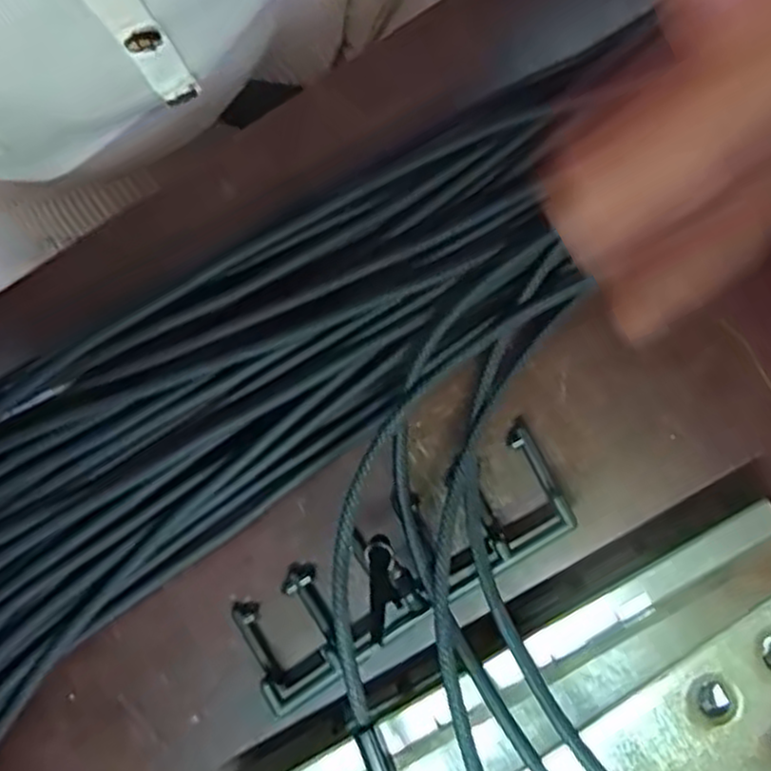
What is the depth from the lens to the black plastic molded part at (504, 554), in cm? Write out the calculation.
Edges: (256, 659), (551, 469)
Actual size across the line of sight ≈ 10.7 cm
Size in pixels = √((551 − 256)² + (659 − 469)²) = 351 px
Focal length ≈ 740 px
Depth = focal length × actual size ÷ size in pixels = 740 × 10.7 ÷ 351 = 22.6 cm
